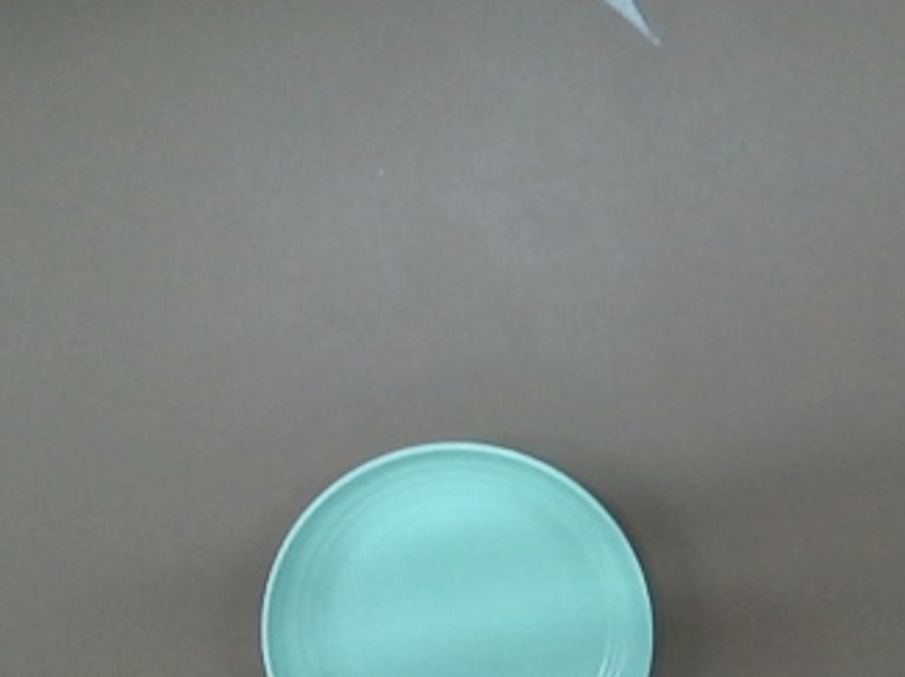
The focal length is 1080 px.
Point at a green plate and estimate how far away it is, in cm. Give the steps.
Location: (459, 617)
Opposite edges: (265, 632), (650, 632)
Size in the image = 650 - 265 = 385 px
Real size ≈ 19.7 cm
Distance from the camera = focal length · real size / size in the image = 1080 · 19.7 / 385 = 55.3 cm
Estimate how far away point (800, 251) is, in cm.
53.6
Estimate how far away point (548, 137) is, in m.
0.533
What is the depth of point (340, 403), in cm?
55.4
